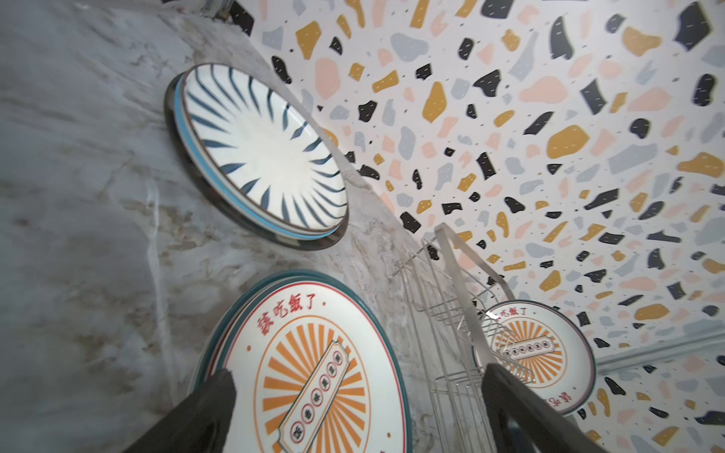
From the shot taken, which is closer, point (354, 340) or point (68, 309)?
point (68, 309)

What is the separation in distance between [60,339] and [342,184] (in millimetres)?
292

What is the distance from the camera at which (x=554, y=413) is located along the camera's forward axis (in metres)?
0.07

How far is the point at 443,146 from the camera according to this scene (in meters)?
0.51

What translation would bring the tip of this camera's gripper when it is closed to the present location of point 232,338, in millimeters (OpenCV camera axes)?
(-77, 7, 64)

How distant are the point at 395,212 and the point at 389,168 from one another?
0.10 metres

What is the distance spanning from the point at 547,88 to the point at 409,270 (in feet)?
1.25

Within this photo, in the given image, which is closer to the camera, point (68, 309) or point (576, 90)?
point (68, 309)

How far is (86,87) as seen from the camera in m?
0.20

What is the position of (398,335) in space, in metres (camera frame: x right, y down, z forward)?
(0.057, 0.126, 0.355)

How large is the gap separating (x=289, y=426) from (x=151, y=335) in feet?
0.34

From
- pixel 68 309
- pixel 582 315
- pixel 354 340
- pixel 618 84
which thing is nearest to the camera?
pixel 68 309

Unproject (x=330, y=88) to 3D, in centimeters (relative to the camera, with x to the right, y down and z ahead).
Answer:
(-5.3, -27.2, 49.0)

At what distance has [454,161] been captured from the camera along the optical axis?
526 mm

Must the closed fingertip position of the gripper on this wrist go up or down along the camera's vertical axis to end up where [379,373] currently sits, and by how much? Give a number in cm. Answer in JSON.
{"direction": "down", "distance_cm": 7.6}

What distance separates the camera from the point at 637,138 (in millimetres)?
452

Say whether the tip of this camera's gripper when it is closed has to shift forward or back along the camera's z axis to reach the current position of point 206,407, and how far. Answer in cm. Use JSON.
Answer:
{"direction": "back", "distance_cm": 1.8}

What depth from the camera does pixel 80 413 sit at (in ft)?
0.40

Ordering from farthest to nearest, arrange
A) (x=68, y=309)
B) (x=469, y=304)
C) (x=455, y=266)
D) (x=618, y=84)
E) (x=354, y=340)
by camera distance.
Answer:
(x=618, y=84), (x=455, y=266), (x=469, y=304), (x=354, y=340), (x=68, y=309)

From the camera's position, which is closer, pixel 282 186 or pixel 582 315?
pixel 282 186

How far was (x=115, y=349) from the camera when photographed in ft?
0.46

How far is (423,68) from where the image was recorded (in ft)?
1.48

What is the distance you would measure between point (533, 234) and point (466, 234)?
146 millimetres

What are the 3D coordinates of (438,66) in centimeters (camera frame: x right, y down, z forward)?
(14.2, -28.4, 44.5)

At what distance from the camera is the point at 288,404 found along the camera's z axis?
176 mm

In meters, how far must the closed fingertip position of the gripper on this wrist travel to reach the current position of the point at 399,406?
0.19

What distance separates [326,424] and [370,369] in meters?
0.07
